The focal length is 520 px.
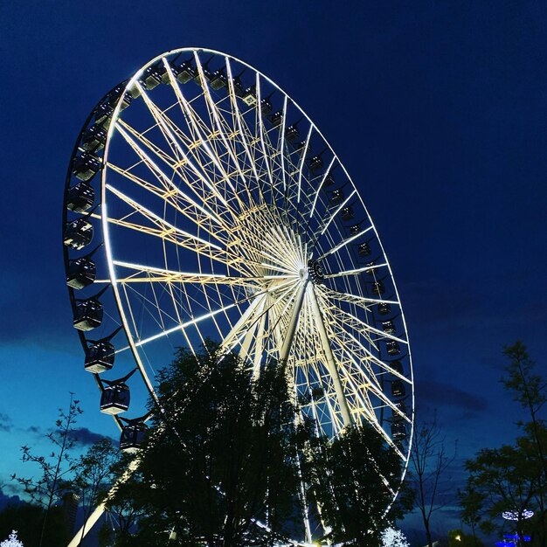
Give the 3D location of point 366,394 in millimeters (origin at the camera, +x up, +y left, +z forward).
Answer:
(-5466, -4203, 23594)

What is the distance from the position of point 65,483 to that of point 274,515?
1040cm

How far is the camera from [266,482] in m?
13.1

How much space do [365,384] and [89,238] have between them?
44.8ft

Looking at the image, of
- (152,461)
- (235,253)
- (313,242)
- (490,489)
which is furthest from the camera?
(313,242)

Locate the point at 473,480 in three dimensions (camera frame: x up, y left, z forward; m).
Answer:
(-6.31, -6.10, 15.96)

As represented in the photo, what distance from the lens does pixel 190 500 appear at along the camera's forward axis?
40.3 feet

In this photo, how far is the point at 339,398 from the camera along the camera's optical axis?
62.5 ft

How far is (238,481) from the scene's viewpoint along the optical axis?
12.8 metres

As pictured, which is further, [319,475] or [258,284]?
[258,284]

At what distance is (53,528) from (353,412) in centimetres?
2858

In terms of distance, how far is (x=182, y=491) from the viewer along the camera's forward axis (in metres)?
12.3

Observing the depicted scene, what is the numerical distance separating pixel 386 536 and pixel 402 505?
4.57m

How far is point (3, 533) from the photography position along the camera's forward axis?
127 ft

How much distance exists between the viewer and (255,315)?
20469 millimetres

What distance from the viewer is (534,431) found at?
616 inches

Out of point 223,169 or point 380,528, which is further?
point 223,169

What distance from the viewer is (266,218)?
69.1ft

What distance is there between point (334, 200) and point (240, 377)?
19315 millimetres

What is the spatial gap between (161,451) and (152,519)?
213 cm

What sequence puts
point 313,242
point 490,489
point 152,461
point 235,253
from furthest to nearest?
point 313,242
point 235,253
point 490,489
point 152,461

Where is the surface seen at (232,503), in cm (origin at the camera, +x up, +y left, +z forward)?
(-527, 93, 1195)

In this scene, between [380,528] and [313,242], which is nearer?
[380,528]
